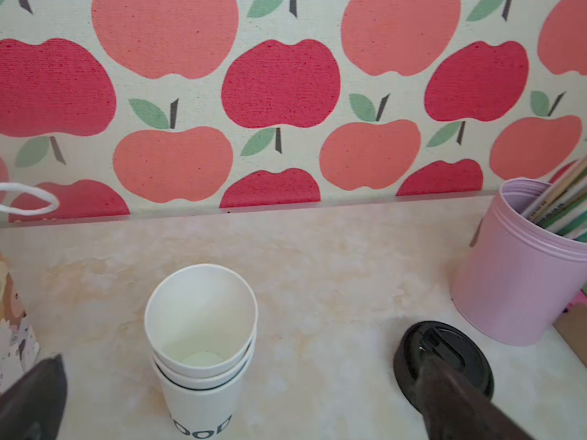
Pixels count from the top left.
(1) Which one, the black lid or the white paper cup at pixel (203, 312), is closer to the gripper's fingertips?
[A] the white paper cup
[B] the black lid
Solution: A
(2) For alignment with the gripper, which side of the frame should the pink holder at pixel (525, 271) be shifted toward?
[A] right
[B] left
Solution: B
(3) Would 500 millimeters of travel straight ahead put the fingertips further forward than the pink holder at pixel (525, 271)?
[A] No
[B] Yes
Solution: B
